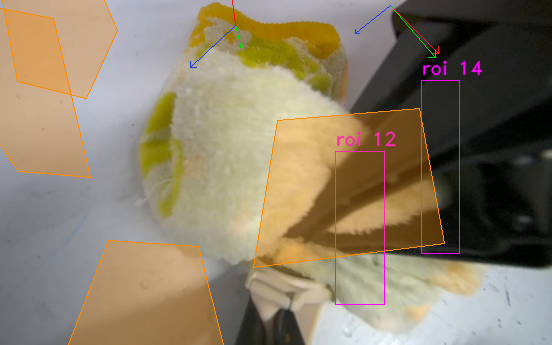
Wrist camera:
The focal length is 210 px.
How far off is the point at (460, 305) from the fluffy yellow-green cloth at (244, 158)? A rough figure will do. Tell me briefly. 14 cm
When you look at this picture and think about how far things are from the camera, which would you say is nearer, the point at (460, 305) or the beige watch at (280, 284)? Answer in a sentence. The beige watch at (280, 284) is closer to the camera.
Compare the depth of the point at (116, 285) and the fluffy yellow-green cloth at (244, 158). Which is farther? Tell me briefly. The point at (116, 285), I'd say.
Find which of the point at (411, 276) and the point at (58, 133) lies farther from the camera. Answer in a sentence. I think the point at (58, 133).
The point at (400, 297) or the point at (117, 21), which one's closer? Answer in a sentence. The point at (400, 297) sits closer.
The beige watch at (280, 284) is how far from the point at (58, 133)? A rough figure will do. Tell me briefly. About 13 cm.
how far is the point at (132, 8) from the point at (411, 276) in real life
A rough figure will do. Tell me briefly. 24 cm or so.
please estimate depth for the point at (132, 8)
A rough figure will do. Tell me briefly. About 16 cm.
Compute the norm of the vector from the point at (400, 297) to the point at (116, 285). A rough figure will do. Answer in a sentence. I get 11 cm.
